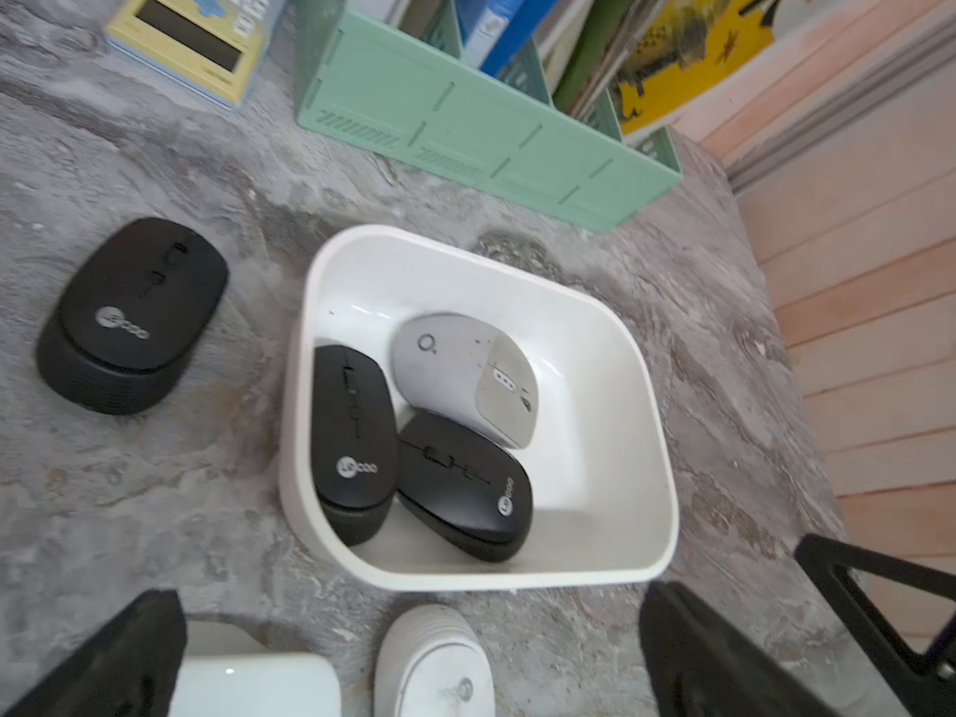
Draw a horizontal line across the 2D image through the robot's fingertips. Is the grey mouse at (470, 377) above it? yes
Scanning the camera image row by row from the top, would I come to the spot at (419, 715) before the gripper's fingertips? no
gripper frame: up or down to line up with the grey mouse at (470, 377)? down
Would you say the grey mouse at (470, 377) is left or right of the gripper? right
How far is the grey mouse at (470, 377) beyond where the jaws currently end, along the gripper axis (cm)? 18.2cm
